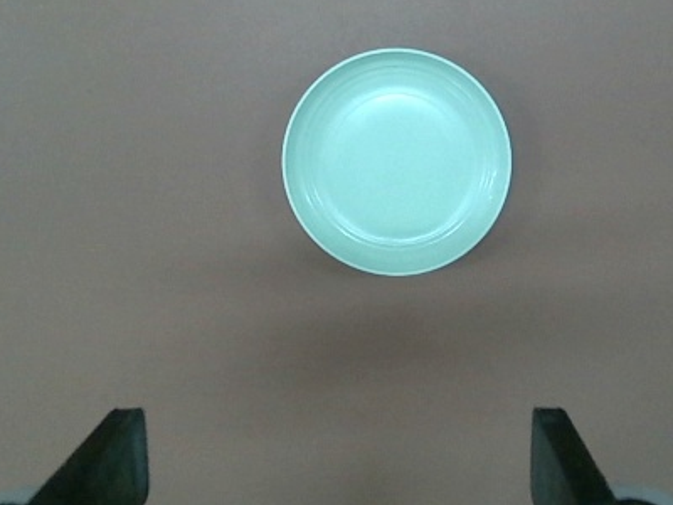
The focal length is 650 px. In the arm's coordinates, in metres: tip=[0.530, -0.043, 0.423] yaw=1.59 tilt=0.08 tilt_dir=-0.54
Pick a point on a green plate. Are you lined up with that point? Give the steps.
Green plate: pixel (397, 147)
Going straight down, the gripper lands at: (392, 169)
Offset right in the image ≈ 0.005 m
Offset up in the image ≈ 0.019 m
Image right, in the arm's axes = (cos(yaw), sin(yaw)) = (cos(1.59), sin(1.59)) = (-0.019, 1.000)
Image up, in the arm's axes = (-sin(yaw), cos(yaw)) = (-1.000, -0.019)
Move = offset right * image right + offset up * image up = 0.005 * (-0.019, 1.000) + 0.019 * (-1.000, -0.019) = (-0.019, 0.005) m
Goal = tip + move = (0.530, -0.043) + (-0.019, 0.005) = (0.511, -0.038) m
Length of the move = sqrt((-0.019)^2 + 0.005^2) = 0.01965 m
Lined up (within 0.02 m)? 0.01965 < 0.02, so yes
